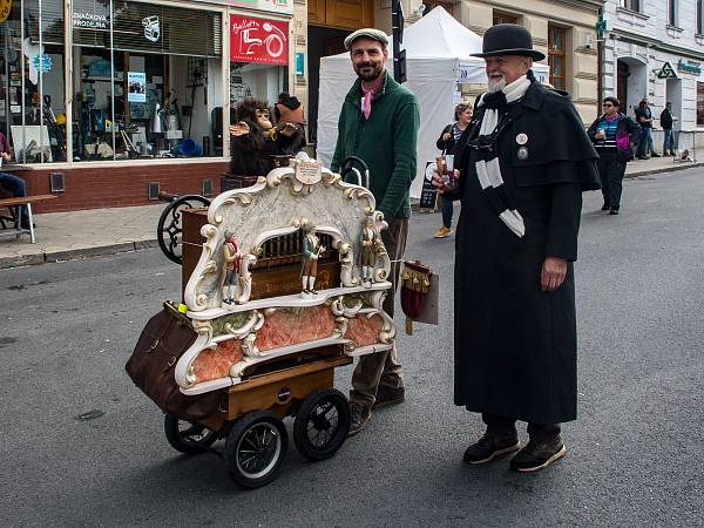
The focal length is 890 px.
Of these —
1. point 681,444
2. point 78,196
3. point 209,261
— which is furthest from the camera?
point 78,196

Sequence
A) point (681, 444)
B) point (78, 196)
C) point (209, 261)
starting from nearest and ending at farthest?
point (209, 261)
point (681, 444)
point (78, 196)

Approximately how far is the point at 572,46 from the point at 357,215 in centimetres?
2431

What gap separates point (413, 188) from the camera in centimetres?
1612

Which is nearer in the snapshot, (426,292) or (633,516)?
(633,516)

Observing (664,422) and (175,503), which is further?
(664,422)

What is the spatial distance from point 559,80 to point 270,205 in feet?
80.8

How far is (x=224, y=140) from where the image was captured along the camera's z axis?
16328 millimetres

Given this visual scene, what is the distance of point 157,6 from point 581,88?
52.8 feet

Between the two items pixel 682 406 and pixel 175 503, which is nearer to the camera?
pixel 175 503

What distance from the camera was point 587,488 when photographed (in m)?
3.96

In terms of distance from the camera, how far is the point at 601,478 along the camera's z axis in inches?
160

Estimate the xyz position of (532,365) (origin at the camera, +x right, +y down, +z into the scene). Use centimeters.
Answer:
(80, 45, 397)

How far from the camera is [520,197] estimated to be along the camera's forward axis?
398 centimetres

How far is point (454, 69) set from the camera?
15.7m

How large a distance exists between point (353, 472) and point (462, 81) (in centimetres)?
1273

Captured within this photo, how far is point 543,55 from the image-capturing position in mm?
4374

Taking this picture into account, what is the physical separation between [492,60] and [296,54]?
45.2 ft

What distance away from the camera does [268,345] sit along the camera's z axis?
3969 mm

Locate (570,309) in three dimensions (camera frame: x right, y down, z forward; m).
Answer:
(0.99, 0.20, 4.06)

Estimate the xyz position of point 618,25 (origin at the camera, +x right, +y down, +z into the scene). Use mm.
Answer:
(8863, -7941, 29972)

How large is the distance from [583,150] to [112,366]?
3431 millimetres

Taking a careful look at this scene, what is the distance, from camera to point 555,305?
4.00 metres
